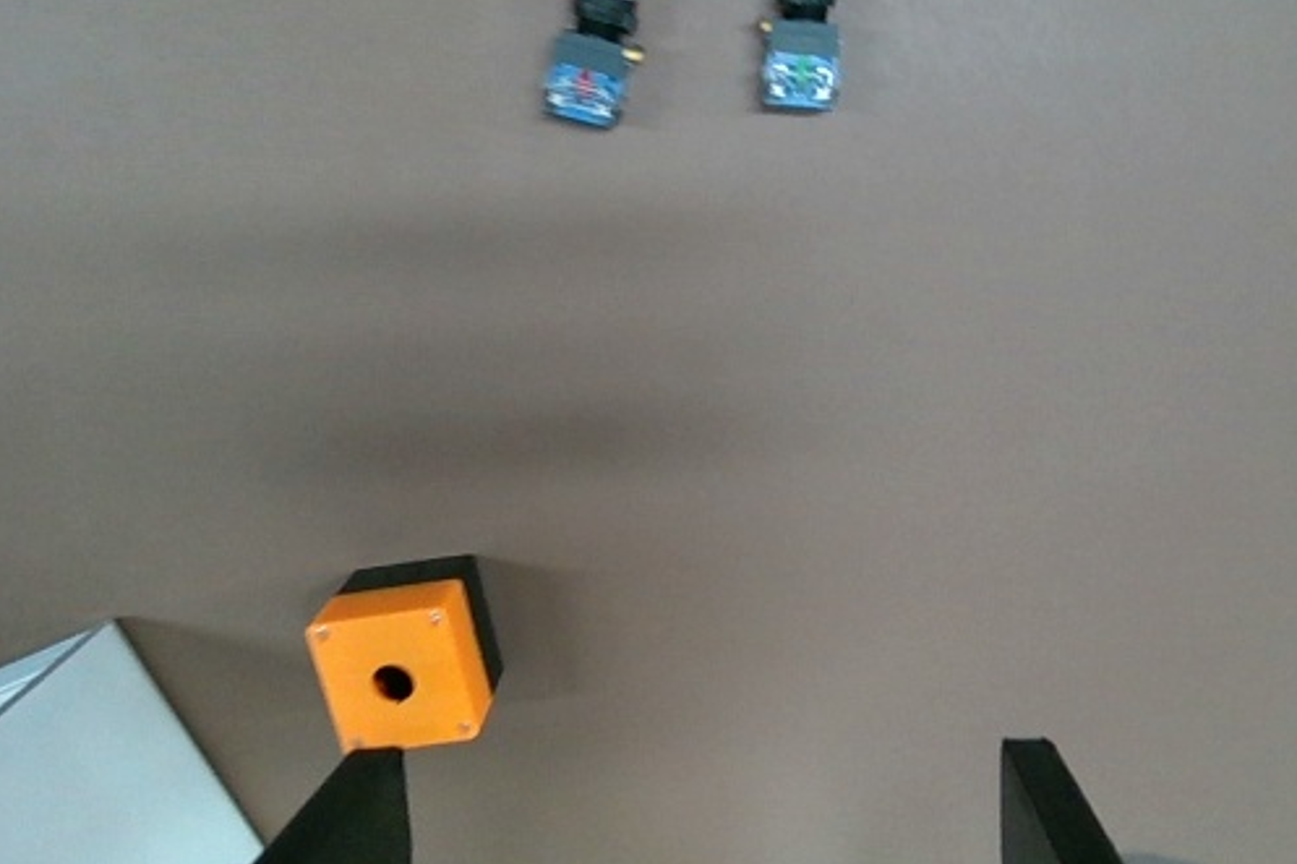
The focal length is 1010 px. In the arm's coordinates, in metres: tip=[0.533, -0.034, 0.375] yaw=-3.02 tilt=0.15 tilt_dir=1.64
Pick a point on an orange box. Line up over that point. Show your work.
Orange box: at (403, 643)
Where the gripper would land: (747, 318)
Gap right in the image ~ -0.177 m
Gap up in the image ~ -0.153 m
Image right, in the arm's axes = (cos(yaw), sin(yaw)) = (cos(-3.02), sin(-3.02)) = (-0.993, -0.121)
Image up, in the arm's axes = (-sin(yaw), cos(yaw)) = (0.121, -0.993)
Move = gap right * image right + gap up * image up = -0.177 * (-0.993, -0.121) + (-0.153) * (0.121, -0.993) = (0.157, 0.173) m
Target = tip + move = (0.533, -0.034) + (0.157, 0.173) = (0.690, 0.139) m
Length of the move = sqrt(0.157**2 + 0.173**2) = 0.234 m
Already lined up (within 0.02 m)? 0.234 >= 0.02, so no
